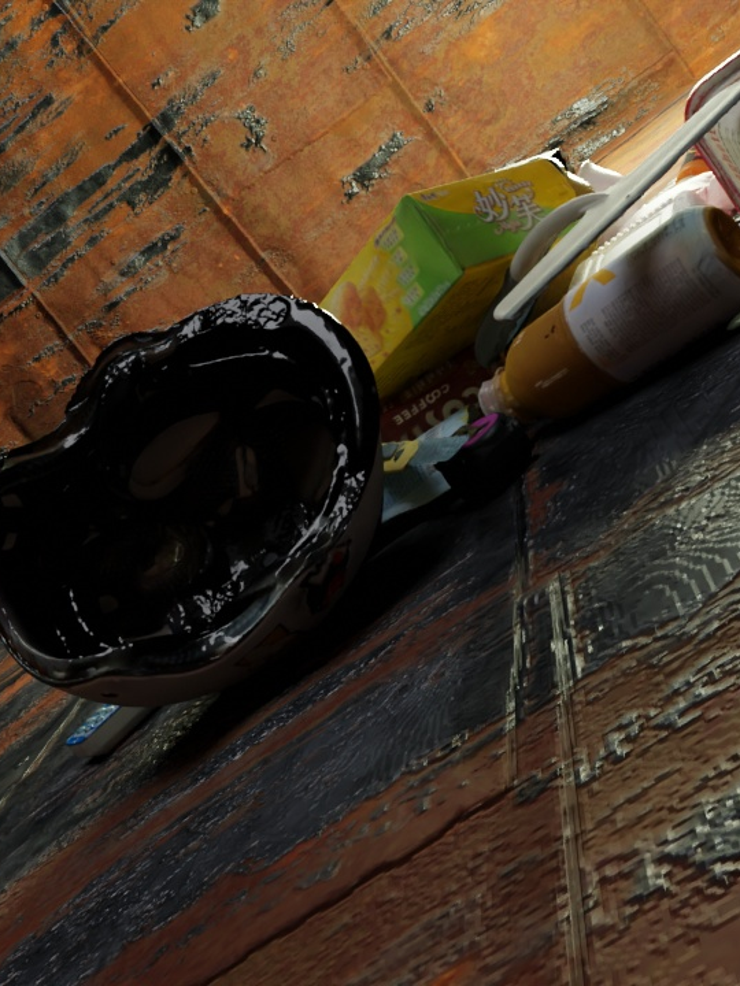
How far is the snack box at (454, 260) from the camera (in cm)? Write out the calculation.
Endpoints: (560, 157), (377, 389)
True size ≈ 21.7 cm
Size in the image = √((560 − 377)² + (389 − 157)²) = 295 px
Focal length ≈ 1260 px
Distance = focal length × true size ÷ size in the image = 1260 × 21.7 ÷ 295 = 92.7 cm
